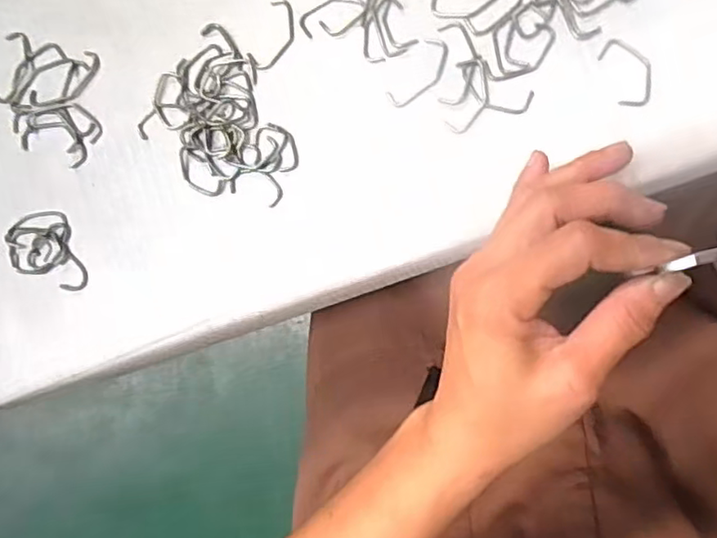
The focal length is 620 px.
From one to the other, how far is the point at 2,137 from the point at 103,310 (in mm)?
116

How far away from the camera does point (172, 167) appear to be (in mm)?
339

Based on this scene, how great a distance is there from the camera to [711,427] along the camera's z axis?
365mm

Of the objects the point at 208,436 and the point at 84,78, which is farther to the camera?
the point at 208,436

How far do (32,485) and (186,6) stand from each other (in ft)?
4.232

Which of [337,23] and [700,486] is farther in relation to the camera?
[700,486]

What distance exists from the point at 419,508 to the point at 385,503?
0.016 m

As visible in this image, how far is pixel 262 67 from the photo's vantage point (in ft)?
1.083

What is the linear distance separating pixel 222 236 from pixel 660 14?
0.818 feet

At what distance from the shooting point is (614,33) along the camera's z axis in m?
0.294

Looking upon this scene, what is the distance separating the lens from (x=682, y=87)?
288mm

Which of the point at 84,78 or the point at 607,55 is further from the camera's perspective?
the point at 84,78

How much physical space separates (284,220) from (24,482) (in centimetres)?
126.3

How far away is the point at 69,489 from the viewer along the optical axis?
1393 mm

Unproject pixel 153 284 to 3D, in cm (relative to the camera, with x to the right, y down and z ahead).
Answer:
(-11.2, 0.8, 34.6)

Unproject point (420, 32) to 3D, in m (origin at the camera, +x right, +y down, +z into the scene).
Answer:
(0.032, -0.123, 0.312)

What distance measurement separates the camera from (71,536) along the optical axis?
142.8 centimetres

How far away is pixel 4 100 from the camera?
0.358m

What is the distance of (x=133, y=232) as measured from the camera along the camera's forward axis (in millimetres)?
347

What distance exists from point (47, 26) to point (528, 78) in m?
0.268

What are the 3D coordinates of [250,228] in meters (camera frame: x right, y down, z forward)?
(-0.057, -0.022, 0.333)

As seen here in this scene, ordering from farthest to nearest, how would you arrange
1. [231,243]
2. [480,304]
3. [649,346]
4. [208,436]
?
[208,436] > [649,346] > [231,243] > [480,304]

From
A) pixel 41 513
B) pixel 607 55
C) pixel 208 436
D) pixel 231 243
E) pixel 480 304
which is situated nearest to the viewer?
pixel 480 304
